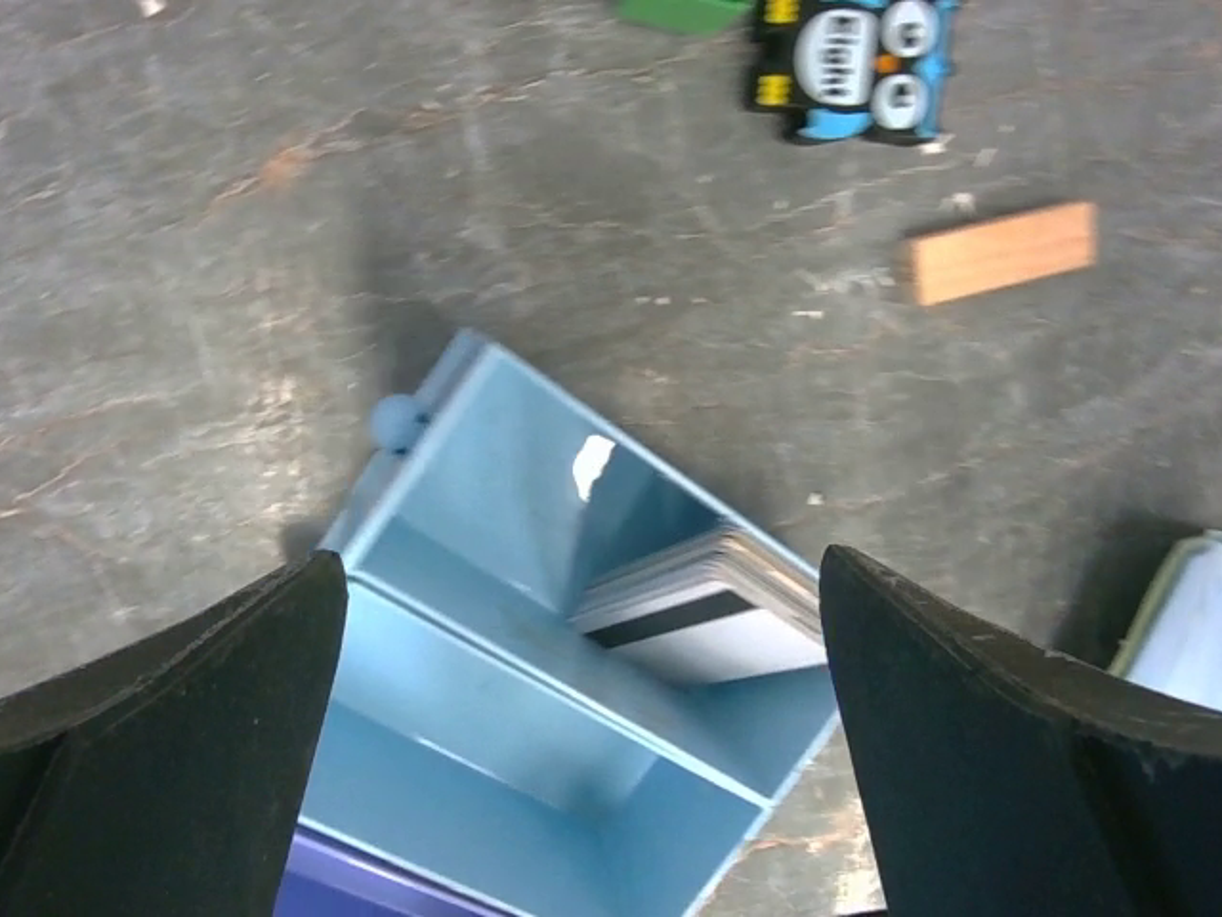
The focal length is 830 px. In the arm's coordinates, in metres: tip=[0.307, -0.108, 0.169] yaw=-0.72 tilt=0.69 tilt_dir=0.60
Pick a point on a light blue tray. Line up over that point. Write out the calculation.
Light blue tray: at (556, 782)
Spot straight below the gripper: (496, 423)
Offset right in the picture: about 0.021 m
Offset up in the picture: about -0.151 m
Picture right, in the arm's axes = (cos(yaw), sin(yaw)) = (cos(-0.72), sin(-0.72)) = (0.752, -0.659)
Picture up, in the arm's axes = (-sin(yaw), cos(yaw)) = (0.659, 0.752)
Move = offset right * picture right + offset up * picture up = 0.021 * (0.752, -0.659) + (-0.151) * (0.659, 0.752) = (-0.084, -0.127) m
Target = tip + move = (0.307, -0.108) + (-0.084, -0.127) = (0.223, -0.235) m
Distance to move = sqrt((-0.084)^2 + (-0.127)^2) = 0.152 m
Lined up already (within 0.02 m)? 0.152 >= 0.02, so no
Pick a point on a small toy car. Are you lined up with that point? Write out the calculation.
Small toy car: at (854, 65)
Spot straight below the gripper: (496, 423)
Offset right in the picture: about 0.120 m
Offset up in the picture: about 0.120 m
Picture right, in the arm's axes = (cos(yaw), sin(yaw)) = (cos(-0.72), sin(-0.72)) = (0.752, -0.659)
Picture up, in the arm's axes = (-sin(yaw), cos(yaw)) = (0.659, 0.752)
Move = offset right * picture right + offset up * picture up = 0.120 * (0.752, -0.659) + 0.120 * (0.659, 0.752) = (0.169, 0.011) m
Target = tip + move = (0.307, -0.108) + (0.169, 0.011) = (0.476, -0.097) m
Distance to move = sqrt(0.169^2 + 0.011^2) = 0.169 m
Lined up (within 0.02 m)? 0.169 >= 0.02, so no
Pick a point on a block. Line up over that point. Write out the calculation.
Block: at (1001, 253)
Spot straight below the gripper: (496, 423)
Offset right in the picture: about 0.188 m
Offset up in the picture: about 0.060 m
Picture right, in the arm's axes = (cos(yaw), sin(yaw)) = (cos(-0.72), sin(-0.72)) = (0.752, -0.659)
Picture up, in the arm's axes = (-sin(yaw), cos(yaw)) = (0.659, 0.752)
Move = offset right * picture right + offset up * picture up = 0.188 * (0.752, -0.659) + 0.060 * (0.659, 0.752) = (0.181, -0.079) m
Target = tip + move = (0.307, -0.108) + (0.181, -0.079) = (0.488, -0.187) m
Distance to move = sqrt(0.181^2 + (-0.079)^2) = 0.197 m
Lined up already (within 0.02 m)? 0.197 >= 0.02, so no
